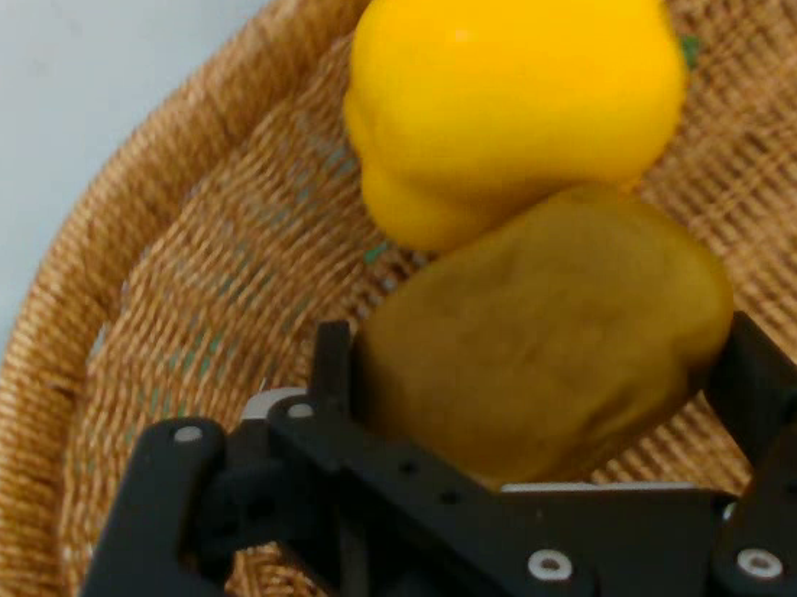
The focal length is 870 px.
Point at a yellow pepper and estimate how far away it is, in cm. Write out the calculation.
Location: (509, 77)
Edges: (349, 134), (668, 22)
Span in pixels = sqrt((668 - 349)**2 + (134 - 22)**2) = 338 px
Real span ~ 7.4 cm
Depth = focal length * real span / span in pixels = 870 * 7.4 / 338 = 19.0 cm
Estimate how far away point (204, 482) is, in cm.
12.6
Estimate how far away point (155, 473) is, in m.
0.122
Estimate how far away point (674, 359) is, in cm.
15.9
